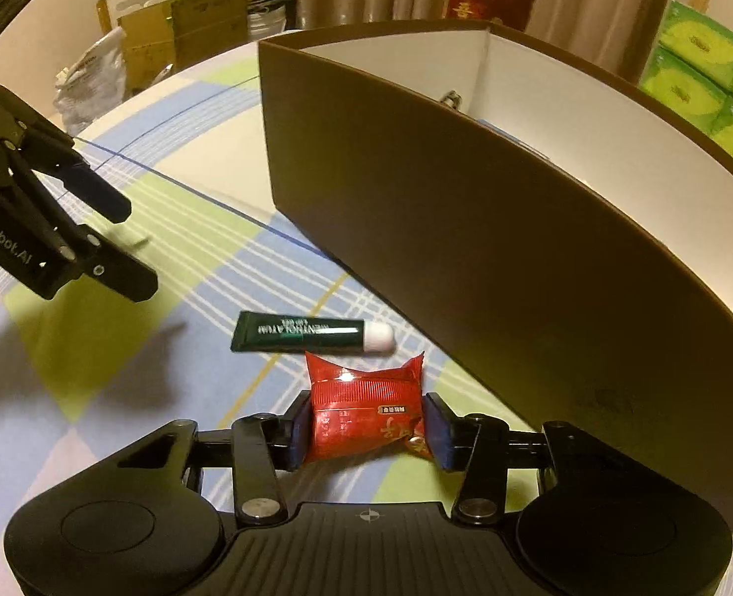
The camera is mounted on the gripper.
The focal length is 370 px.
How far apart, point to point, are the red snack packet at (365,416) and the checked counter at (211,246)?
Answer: Approx. 15.4 cm.
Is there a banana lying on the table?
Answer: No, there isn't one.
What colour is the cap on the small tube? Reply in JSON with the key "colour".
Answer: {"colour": "white"}
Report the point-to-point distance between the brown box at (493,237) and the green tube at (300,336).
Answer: Approx. 10.1 cm.
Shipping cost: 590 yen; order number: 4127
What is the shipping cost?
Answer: 590 yen
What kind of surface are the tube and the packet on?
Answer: A table with a checked cloth
